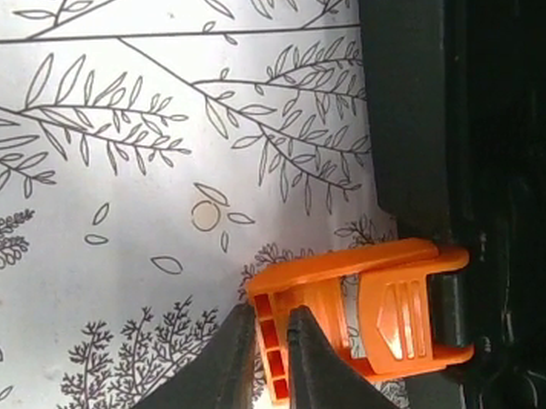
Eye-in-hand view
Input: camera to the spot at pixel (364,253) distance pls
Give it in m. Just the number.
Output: 0.146
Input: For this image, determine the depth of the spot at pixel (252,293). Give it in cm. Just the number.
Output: 14.1
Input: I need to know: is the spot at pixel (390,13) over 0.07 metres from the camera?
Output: yep
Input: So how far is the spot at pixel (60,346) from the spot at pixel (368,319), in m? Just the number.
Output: 0.071
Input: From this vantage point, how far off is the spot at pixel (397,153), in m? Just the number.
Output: 0.143
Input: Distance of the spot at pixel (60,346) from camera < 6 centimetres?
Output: nope
